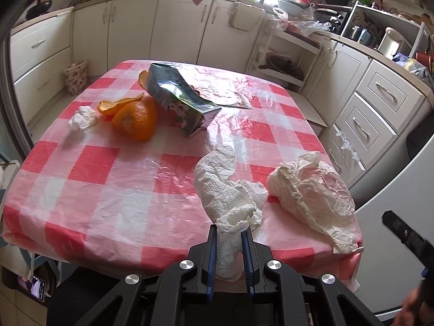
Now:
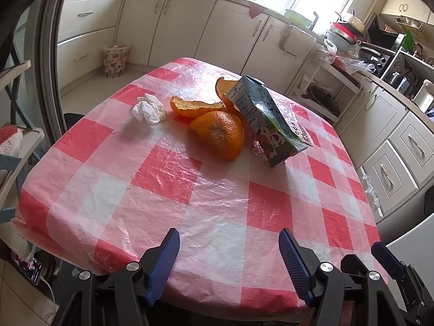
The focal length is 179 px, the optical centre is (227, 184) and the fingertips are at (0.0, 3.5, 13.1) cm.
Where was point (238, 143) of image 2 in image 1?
[147, 123]
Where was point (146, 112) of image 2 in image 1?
[76, 122]
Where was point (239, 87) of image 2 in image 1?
[149, 75]
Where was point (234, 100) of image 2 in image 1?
[147, 88]
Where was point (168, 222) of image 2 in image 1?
[90, 201]
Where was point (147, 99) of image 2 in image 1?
[79, 111]
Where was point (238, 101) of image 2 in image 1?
[149, 88]
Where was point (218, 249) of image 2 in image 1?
[125, 215]
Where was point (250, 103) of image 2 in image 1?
[157, 86]
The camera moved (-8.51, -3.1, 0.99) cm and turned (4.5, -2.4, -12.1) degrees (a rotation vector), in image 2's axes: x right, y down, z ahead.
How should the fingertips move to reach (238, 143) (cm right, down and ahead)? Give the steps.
In image 1: (147, 123)
Lens distortion: too large to triangulate
Depth ≈ 19.0 cm
Right of the camera ≈ 1.2 cm
Down from the camera ≈ -4.5 cm
Offset = (right, down, depth) − fingertips = (1.2, -4.5, 19.0) − (0.0, 3.5, 13.1) = (1.2, -8.0, 5.9) cm
Would the fingertips close on that exact spot? no
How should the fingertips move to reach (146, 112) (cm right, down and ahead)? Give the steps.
In image 1: (76, 122)
Lens distortion: too large to triangulate
Depth ≈ 16.8 cm
Right of the camera ≈ -8.8 cm
Down from the camera ≈ -7.9 cm
Offset = (right, down, depth) − fingertips = (-8.8, -7.9, 16.8) − (0.0, 3.5, 13.1) = (-8.8, -11.4, 3.7) cm
Would the fingertips close on that exact spot? no
